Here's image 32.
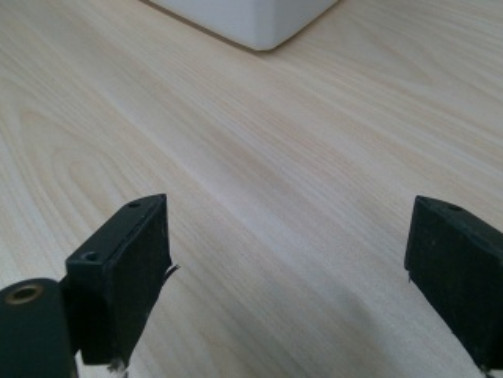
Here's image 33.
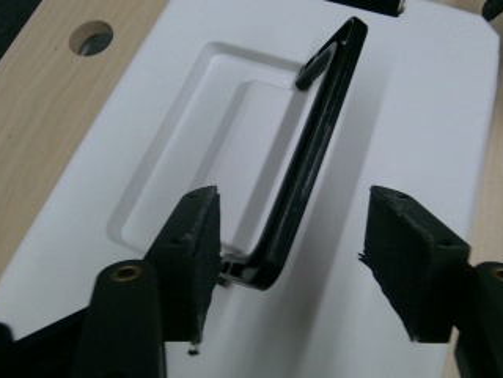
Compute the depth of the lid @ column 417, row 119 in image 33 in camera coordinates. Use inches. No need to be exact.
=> 6 in
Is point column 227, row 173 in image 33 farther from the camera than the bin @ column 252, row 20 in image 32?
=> no
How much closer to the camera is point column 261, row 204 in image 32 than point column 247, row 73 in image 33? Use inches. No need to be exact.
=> 1 in
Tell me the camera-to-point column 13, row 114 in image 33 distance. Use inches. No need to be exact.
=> 14 in
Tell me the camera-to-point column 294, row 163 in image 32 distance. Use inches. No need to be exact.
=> 6 in
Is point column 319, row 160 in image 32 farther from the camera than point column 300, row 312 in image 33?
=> yes
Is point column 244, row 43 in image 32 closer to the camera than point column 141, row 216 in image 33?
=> no
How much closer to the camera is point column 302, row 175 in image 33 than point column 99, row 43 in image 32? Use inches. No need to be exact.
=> 5 in
